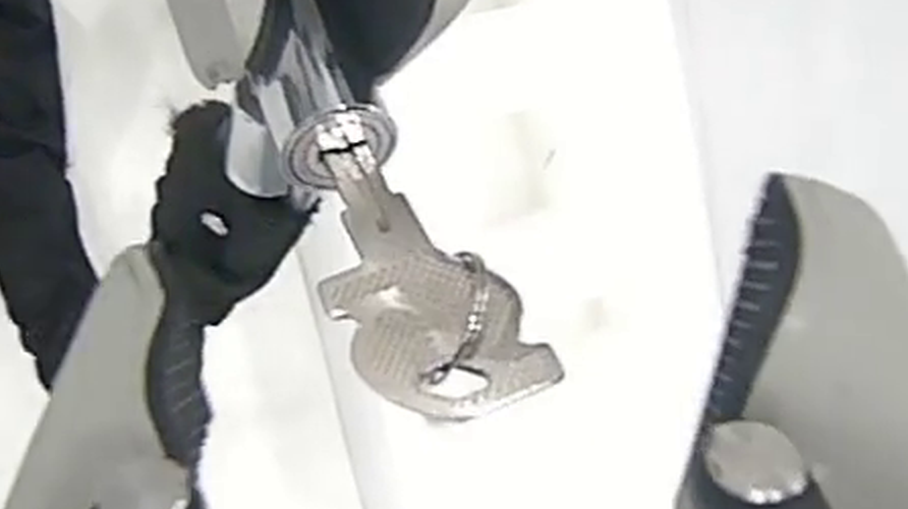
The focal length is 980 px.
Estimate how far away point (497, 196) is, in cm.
44.3
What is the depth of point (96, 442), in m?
0.10
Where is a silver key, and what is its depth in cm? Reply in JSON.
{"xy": [440, 351], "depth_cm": 13.4}
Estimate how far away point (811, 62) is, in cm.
152.7
